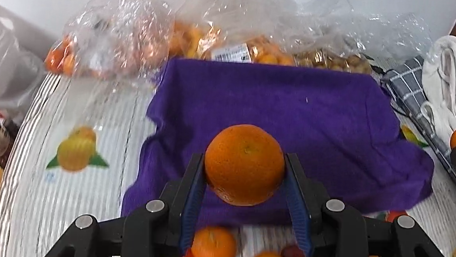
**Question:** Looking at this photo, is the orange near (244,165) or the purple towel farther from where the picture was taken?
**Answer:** purple towel

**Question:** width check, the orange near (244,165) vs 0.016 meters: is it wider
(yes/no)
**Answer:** Yes

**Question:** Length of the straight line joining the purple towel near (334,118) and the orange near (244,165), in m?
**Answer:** 0.267

